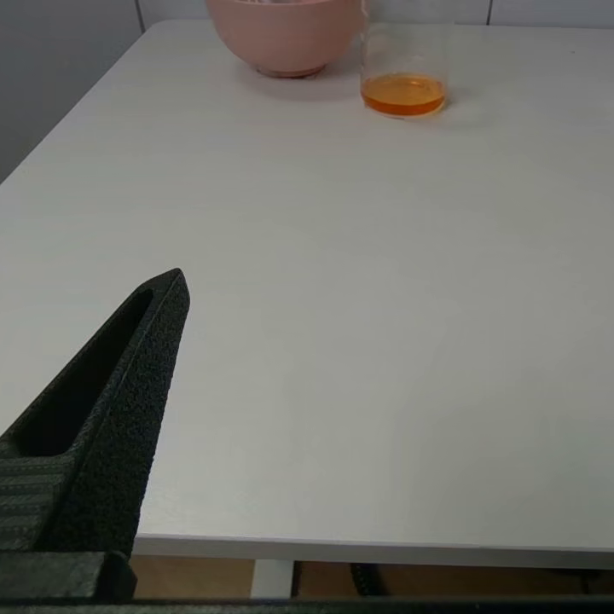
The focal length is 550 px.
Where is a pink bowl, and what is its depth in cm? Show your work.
Position in the image: (288, 37)
Edges: (221, 38), (351, 38)
Apparent span = 351 - 221 = 130 px
Physical span ≈ 11.5 cm
Distance = focal length * physical span / apparent span = 550 * 11.5 / 130 = 48.7 cm
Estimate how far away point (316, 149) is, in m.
0.417
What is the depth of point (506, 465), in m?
0.232
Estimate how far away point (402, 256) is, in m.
0.330
